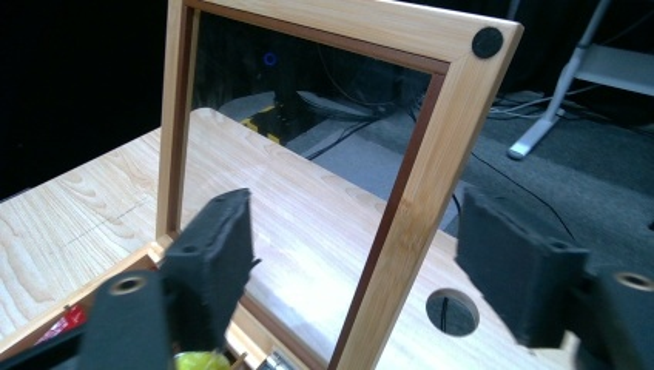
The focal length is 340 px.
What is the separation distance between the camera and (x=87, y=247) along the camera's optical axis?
0.403 metres

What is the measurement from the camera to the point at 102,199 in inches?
18.23

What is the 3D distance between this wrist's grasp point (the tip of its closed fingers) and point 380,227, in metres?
0.056

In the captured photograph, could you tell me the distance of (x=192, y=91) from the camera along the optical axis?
25.0 centimetres

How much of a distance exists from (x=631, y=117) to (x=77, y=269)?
2.142 metres

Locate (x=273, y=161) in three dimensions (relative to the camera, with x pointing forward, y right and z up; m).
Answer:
(0.217, -0.034, 0.015)

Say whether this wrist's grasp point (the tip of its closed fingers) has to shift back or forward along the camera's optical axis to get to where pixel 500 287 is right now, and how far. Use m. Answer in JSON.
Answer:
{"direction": "back", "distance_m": 0.032}

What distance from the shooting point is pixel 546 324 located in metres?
0.071

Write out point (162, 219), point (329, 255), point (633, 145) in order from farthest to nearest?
1. point (633, 145)
2. point (162, 219)
3. point (329, 255)

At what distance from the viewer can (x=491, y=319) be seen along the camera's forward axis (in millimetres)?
317

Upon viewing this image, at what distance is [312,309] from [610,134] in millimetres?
1915

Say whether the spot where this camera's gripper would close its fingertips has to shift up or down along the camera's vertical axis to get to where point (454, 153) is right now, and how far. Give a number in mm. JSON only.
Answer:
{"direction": "up", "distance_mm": 19}

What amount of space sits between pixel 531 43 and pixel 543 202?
34.74 inches

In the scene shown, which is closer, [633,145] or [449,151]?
[449,151]

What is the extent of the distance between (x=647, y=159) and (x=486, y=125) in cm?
64.5

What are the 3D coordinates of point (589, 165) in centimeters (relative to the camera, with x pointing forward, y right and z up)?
(140.9, 111.7, 8.1)

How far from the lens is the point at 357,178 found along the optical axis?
0.184m

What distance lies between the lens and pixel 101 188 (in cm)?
47.9

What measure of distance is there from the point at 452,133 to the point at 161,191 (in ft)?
0.819

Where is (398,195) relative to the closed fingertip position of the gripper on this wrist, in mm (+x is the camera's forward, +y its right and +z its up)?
(42, 24, 2)

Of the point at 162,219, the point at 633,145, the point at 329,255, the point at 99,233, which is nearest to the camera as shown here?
the point at 329,255

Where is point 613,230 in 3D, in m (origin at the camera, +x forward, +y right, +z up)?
(1.162, 1.001, -0.160)

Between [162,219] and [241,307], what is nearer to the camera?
[241,307]

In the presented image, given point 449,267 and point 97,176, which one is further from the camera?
point 97,176

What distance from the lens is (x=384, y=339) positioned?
176 millimetres

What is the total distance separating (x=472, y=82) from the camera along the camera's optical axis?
12.9 centimetres

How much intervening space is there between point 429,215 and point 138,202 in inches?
16.98
